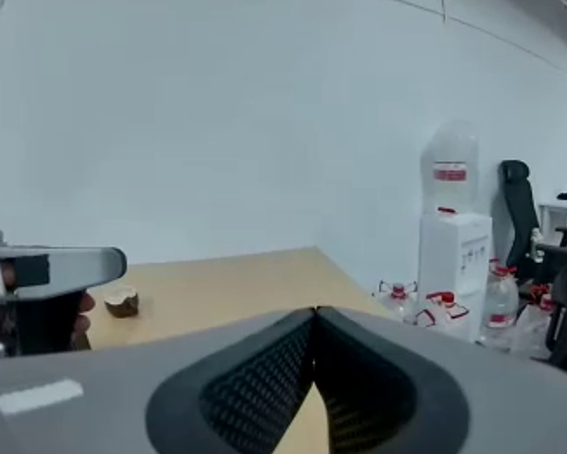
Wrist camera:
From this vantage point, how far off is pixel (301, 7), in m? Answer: 1.044 m
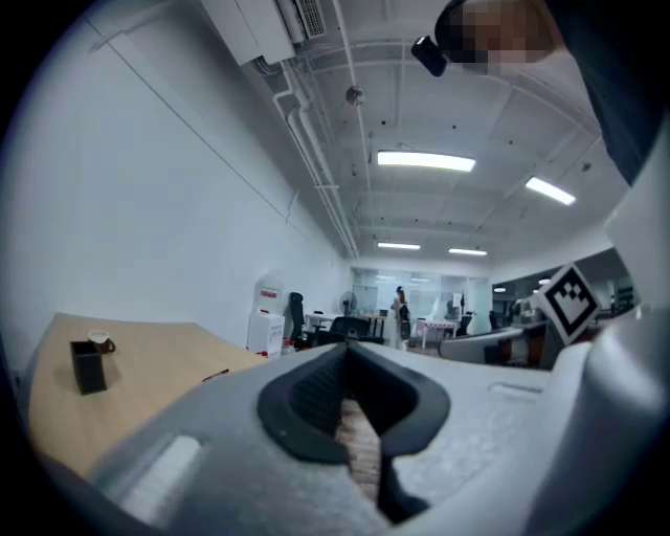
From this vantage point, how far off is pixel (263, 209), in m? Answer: 1.715 m
